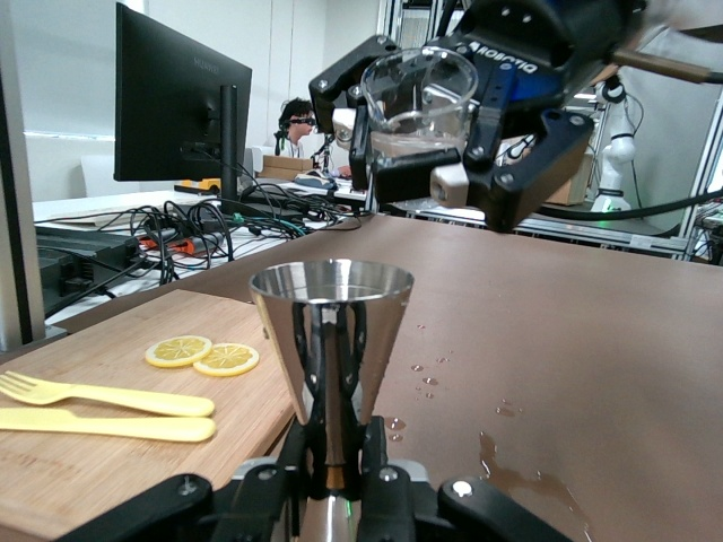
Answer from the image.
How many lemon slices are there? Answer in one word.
Two
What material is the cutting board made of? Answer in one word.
Wood
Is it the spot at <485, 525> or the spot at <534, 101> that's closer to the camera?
Between the spot at <534, 101> and the spot at <485, 525>, the nearer to the camera turns out to be the spot at <485, 525>.
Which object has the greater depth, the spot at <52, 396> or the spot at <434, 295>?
Seen from the camera, of the spot at <52, 396> and the spot at <434, 295> the further one is the spot at <434, 295>.
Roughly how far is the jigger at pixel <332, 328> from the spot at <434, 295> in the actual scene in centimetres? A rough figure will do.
The distance from the jigger at pixel <332, 328> to the spot at <434, 295> is 63 centimeters.
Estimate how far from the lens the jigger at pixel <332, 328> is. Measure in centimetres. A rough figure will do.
Measured from the camera, the jigger at pixel <332, 328> is 11 centimeters away.
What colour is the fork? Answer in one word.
Yellow
